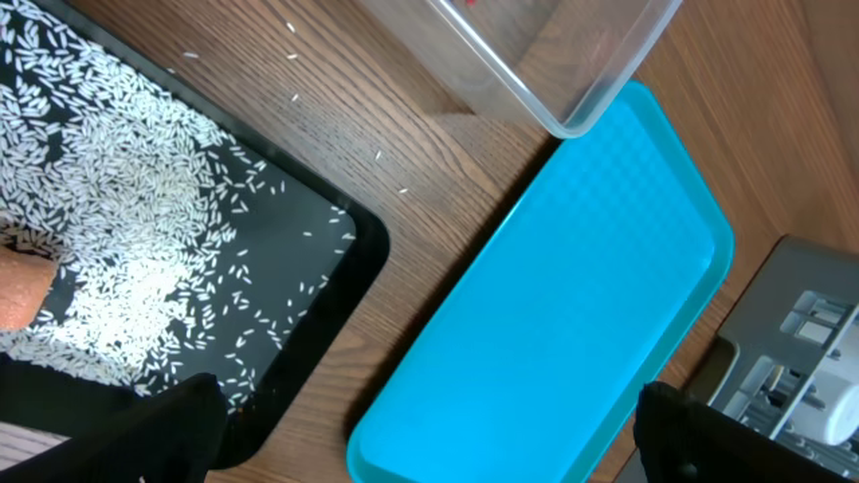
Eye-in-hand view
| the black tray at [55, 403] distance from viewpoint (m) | 0.235 |
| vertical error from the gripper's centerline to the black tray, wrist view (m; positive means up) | -0.109 |
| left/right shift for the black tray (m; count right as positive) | -0.203 |
